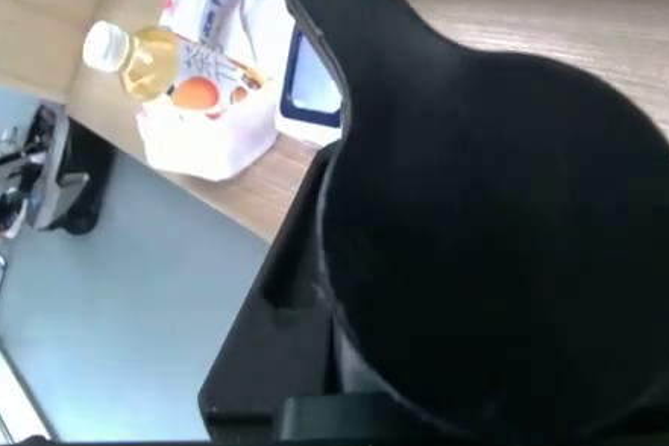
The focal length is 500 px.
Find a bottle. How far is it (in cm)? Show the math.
Pixel: (164, 64)
Edges: (157, 98), (184, 38)
Apparent span = sqrt((184 - 157)^2 + (98 - 38)^2) = 66 px
Physical span: about 5.8 cm
Distance from the camera = focal length * physical span / apparent span = 500 * 5.8 / 66 = 43.9 cm
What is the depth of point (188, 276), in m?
1.718
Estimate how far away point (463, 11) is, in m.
0.410
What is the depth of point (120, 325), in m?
1.874
